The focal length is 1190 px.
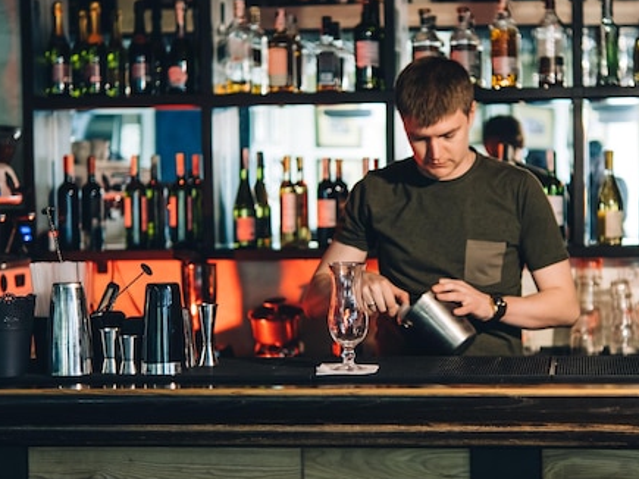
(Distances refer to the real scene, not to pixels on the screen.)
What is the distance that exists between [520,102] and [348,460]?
6.05ft

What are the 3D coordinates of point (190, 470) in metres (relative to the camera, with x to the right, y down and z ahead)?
(-0.24, 0.43, 2.26)

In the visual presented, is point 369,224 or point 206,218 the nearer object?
point 369,224

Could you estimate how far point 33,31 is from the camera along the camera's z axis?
4.04 metres

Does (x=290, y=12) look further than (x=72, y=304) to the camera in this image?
Yes

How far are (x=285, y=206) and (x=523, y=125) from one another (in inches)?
33.2

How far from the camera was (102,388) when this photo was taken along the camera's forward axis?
2.24 meters

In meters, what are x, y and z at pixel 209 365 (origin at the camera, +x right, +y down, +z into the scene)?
(-0.23, 0.26, 2.47)

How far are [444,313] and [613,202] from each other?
1591mm

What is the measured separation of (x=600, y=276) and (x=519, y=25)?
0.88 meters

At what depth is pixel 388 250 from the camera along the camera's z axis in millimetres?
3070

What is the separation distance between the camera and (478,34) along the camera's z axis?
3.94m

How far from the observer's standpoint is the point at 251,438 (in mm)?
2136

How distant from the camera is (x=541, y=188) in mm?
2999

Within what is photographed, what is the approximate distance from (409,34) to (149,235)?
44.0 inches

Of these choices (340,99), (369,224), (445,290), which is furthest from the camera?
(340,99)

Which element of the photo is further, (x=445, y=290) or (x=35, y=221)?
(x=35, y=221)

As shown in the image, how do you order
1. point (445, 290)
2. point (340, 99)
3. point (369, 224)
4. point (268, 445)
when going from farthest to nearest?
point (340, 99) > point (369, 224) > point (445, 290) > point (268, 445)

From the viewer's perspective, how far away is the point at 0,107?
4.33 m

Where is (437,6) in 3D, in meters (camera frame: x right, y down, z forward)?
(0.40, -0.79, 4.00)

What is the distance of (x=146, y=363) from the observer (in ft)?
7.83

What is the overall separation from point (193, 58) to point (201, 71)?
0.85ft

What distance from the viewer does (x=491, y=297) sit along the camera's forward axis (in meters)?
2.76
